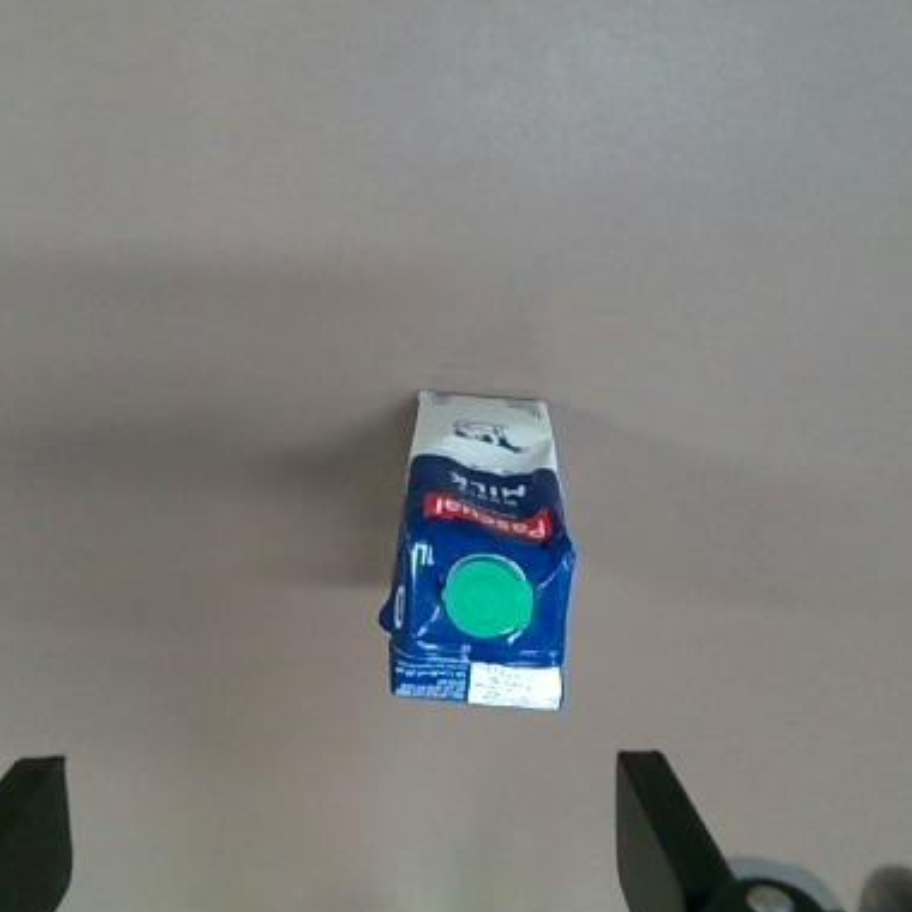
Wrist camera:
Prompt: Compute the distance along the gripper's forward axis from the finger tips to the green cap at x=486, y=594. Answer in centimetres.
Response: Around 19.8 centimetres.

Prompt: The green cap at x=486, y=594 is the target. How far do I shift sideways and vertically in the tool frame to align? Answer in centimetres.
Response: Right by 4.5 centimetres and down by 2.7 centimetres.

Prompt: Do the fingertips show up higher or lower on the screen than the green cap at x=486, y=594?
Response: Lower.

